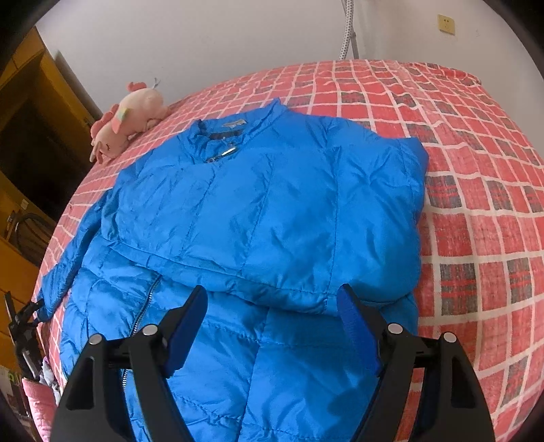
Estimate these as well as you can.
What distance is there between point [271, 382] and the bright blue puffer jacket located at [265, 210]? approximately 13.4 centimeters
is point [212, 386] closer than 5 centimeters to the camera no
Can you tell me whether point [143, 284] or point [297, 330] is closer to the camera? point [297, 330]
